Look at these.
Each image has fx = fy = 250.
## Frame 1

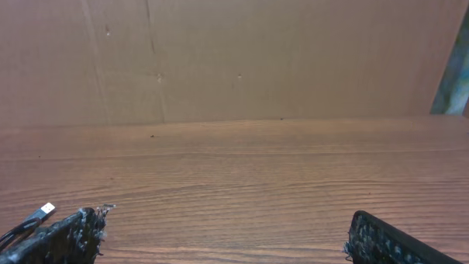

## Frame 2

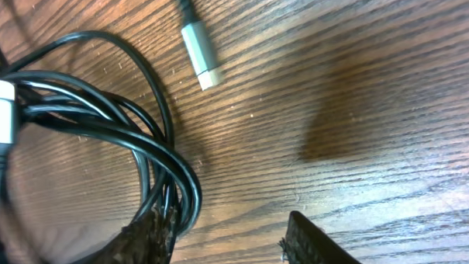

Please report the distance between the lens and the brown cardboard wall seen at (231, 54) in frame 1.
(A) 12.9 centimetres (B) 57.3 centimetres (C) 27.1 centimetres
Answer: (B)
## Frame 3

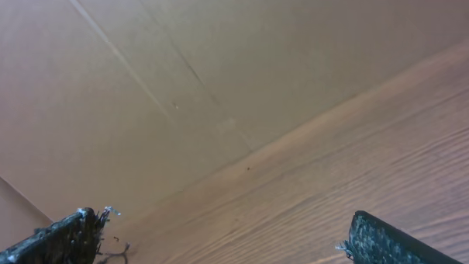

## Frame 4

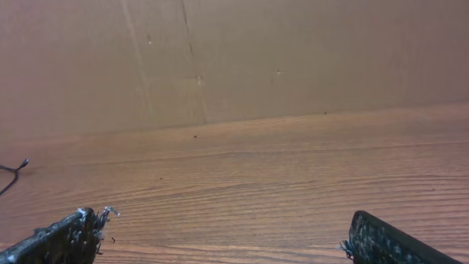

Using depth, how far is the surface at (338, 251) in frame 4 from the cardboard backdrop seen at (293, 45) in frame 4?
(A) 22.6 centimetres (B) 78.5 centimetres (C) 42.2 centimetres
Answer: (C)
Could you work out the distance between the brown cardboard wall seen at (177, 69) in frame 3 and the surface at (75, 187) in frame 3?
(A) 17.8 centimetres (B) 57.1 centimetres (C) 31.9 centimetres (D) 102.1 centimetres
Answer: (B)
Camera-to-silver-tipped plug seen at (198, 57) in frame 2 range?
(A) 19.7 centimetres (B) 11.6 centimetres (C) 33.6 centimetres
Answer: (B)
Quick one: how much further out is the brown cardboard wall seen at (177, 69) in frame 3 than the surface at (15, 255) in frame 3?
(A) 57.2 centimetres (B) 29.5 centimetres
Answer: (A)
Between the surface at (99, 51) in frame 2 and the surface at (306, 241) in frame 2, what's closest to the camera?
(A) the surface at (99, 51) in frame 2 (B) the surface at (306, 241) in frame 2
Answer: (B)
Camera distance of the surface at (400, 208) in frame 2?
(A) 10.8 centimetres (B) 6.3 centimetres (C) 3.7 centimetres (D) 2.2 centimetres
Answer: (A)
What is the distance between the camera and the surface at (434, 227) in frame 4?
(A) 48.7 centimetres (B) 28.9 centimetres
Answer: (B)
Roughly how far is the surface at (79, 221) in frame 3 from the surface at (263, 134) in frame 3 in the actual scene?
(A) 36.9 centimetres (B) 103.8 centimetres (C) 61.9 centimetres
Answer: (C)
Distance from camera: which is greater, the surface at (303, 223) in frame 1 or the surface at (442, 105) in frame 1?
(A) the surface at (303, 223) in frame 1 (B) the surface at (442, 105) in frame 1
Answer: (B)
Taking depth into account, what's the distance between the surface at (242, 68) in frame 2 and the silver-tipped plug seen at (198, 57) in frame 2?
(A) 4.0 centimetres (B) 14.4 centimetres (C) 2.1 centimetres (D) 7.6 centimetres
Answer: (C)
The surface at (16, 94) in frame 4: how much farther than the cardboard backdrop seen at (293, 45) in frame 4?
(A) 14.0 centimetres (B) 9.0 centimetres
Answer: (A)
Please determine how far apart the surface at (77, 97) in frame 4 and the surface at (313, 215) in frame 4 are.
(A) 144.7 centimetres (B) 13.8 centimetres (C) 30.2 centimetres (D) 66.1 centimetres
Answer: (D)
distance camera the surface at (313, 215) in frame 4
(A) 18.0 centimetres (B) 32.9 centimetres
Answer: (B)
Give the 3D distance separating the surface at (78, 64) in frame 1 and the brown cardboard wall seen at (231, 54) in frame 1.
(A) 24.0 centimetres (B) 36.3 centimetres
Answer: (B)
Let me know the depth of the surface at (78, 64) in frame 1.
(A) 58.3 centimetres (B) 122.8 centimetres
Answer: (A)
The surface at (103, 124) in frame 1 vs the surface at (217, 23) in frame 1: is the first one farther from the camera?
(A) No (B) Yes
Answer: (B)
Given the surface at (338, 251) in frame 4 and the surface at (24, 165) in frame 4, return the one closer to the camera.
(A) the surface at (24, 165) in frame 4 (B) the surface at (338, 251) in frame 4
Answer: (B)
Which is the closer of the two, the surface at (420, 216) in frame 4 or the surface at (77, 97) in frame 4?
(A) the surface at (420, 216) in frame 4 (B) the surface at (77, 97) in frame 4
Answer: (A)
